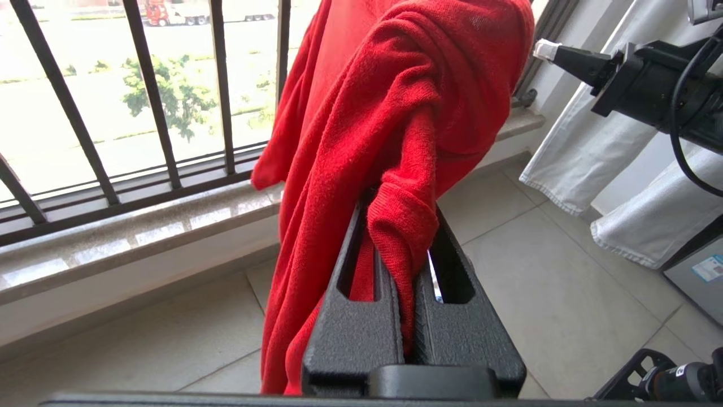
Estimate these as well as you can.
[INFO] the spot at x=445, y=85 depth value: 5.2 inches
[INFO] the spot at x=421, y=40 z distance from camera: 5.0 inches
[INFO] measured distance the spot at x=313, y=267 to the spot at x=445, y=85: 3.3 inches
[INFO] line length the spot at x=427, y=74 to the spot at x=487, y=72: 0.9 inches
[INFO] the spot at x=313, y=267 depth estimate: 5.4 inches
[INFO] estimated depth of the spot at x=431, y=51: 5.1 inches
